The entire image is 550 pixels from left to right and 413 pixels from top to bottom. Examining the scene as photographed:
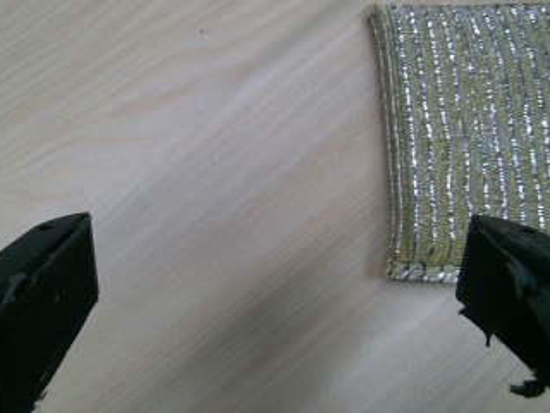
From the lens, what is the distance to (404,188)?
15.5 centimetres

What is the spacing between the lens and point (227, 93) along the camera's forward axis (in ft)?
0.559

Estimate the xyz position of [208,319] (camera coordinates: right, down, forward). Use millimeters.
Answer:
(-26, 44, 145)

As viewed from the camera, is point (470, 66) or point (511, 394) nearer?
point (511, 394)

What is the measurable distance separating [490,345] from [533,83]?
0.355 ft

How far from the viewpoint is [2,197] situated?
0.506ft

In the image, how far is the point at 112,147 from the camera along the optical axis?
0.162 meters

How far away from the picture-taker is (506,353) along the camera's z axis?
0.147 meters

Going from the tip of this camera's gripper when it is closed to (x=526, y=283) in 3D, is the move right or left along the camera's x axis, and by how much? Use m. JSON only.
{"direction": "right", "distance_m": 0.048}

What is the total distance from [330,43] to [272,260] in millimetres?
106

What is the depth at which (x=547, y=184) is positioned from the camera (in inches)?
5.98

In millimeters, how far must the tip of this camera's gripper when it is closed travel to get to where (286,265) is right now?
42

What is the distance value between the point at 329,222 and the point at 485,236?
77 mm

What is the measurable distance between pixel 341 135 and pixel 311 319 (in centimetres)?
7.9

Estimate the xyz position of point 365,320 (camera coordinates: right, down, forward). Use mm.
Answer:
(34, 44, 148)

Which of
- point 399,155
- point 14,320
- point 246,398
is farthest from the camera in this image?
point 399,155

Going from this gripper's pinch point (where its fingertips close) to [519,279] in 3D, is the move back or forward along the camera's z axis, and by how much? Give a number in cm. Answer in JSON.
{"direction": "back", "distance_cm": 3.8}

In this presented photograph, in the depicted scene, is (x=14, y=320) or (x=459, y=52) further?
(x=459, y=52)

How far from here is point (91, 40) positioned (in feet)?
0.575

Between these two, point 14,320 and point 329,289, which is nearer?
point 14,320

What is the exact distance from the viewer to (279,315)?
0.147 m

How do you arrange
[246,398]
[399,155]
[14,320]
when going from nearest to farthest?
1. [14,320]
2. [246,398]
3. [399,155]

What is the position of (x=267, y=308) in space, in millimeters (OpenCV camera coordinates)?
(-3, 40, 147)

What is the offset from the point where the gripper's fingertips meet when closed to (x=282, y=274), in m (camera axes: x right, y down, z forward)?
(0.003, 0.020, 0.037)

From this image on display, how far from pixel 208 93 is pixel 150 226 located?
6.6cm

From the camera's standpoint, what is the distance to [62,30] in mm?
176

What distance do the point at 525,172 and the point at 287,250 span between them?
0.097m
